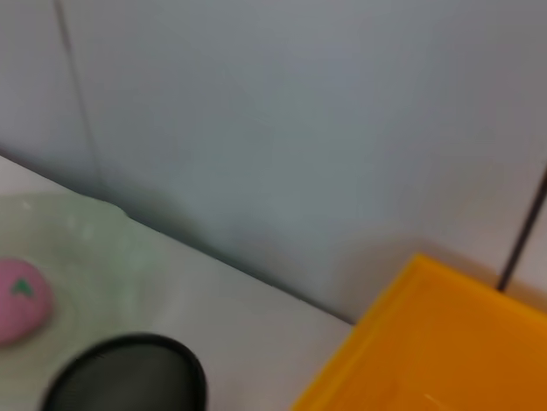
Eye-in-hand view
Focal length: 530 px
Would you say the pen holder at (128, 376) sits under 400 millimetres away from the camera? yes
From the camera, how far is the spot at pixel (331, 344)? 417 millimetres
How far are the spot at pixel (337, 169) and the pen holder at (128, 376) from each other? 188 millimetres
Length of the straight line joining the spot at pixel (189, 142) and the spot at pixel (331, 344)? 200 millimetres
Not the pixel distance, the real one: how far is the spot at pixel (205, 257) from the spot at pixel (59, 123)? 204 millimetres
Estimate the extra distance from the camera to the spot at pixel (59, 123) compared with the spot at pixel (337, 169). 164 millimetres
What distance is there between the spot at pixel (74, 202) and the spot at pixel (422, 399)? 325 millimetres
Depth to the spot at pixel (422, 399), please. 381 millimetres
